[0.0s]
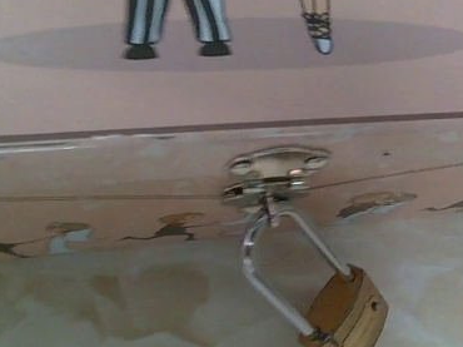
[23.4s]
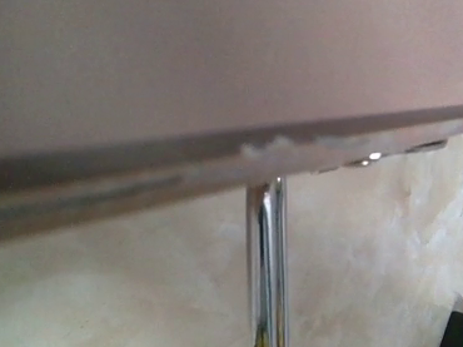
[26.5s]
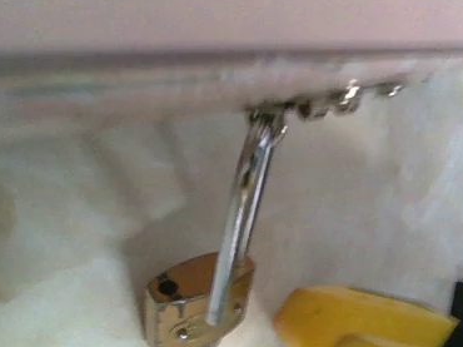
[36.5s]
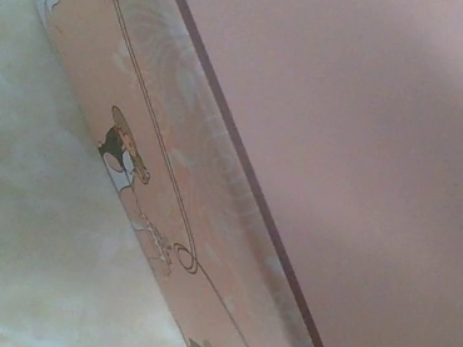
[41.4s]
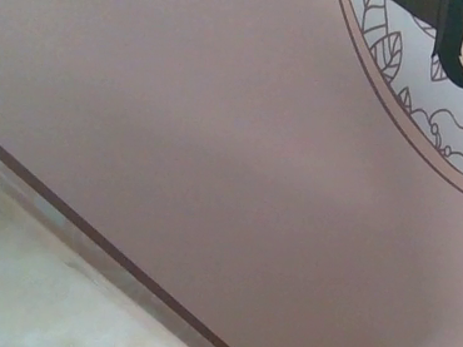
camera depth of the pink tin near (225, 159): 0.084m
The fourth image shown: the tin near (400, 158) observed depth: 0.080m
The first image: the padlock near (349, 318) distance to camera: 0.146m
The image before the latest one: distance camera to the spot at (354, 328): 0.073m
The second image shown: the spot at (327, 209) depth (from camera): 0.194m
